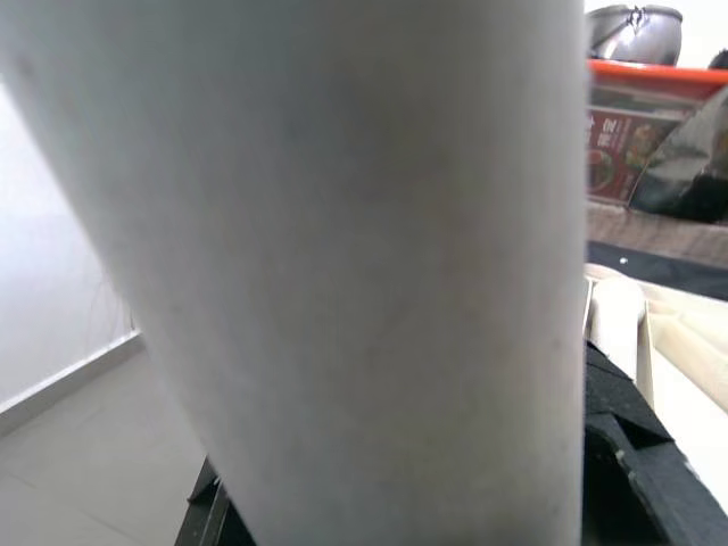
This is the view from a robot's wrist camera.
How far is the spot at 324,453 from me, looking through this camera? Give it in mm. 51
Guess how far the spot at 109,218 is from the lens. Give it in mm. 45
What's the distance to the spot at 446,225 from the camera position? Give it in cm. 4.4
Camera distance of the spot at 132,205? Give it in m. 0.044
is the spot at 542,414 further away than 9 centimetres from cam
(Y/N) N
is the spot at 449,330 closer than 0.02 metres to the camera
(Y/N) N
